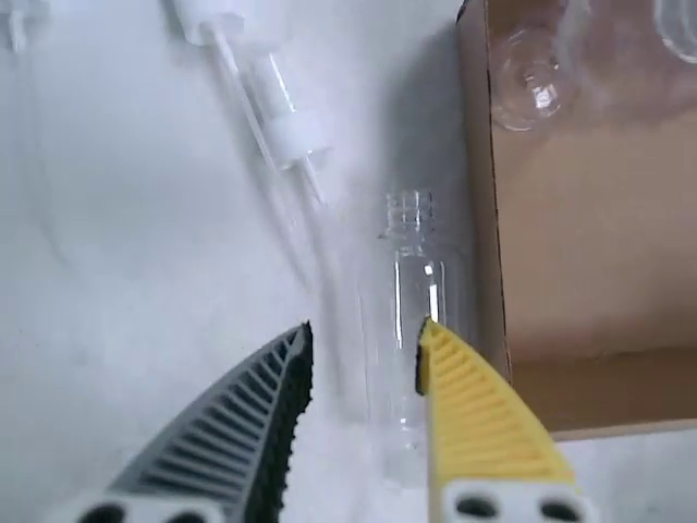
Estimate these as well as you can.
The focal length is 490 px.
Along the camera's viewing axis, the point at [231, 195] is 20.7 cm out.
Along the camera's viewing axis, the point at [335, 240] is 21.1 cm out.
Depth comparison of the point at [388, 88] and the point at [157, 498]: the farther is the point at [388, 88].
